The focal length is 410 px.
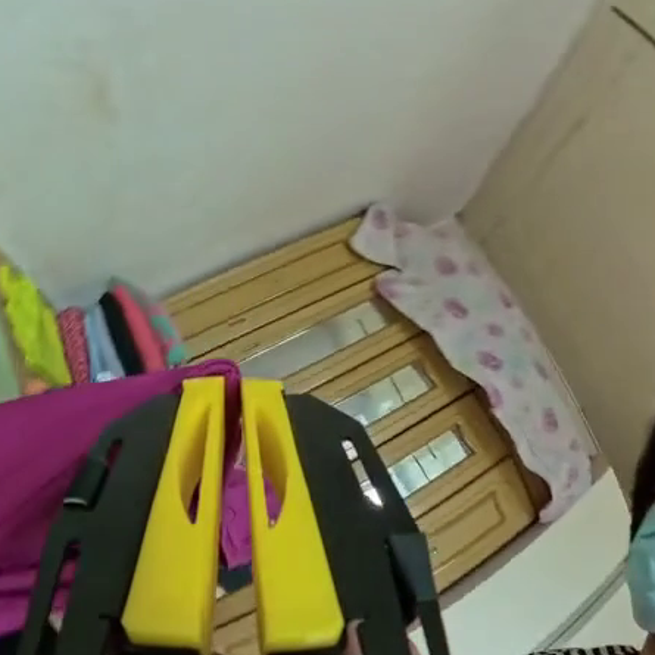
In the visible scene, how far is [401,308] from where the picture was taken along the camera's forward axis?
274.5 centimetres

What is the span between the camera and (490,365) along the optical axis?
8.764 ft

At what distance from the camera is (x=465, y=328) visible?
2.795m

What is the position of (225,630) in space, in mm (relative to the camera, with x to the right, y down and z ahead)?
(-439, 1477, 1627)

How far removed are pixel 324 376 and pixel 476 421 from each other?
3.421ft

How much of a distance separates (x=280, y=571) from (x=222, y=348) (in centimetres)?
243.2

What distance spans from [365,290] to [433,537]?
1594 mm

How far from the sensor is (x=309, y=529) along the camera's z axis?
2.94 inches

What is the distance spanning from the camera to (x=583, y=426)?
2759mm

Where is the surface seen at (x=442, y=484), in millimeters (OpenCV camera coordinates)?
(731, 923, 2390)

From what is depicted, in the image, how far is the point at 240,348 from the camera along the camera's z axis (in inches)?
96.27

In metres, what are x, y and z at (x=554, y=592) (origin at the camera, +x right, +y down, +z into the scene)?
(1.525, 1.543, 2.086)

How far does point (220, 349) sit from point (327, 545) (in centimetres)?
240.9

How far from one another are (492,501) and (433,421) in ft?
2.094

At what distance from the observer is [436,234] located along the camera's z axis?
321.9 centimetres

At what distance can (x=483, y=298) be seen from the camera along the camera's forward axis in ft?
9.921

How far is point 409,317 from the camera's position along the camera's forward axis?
273.0 cm
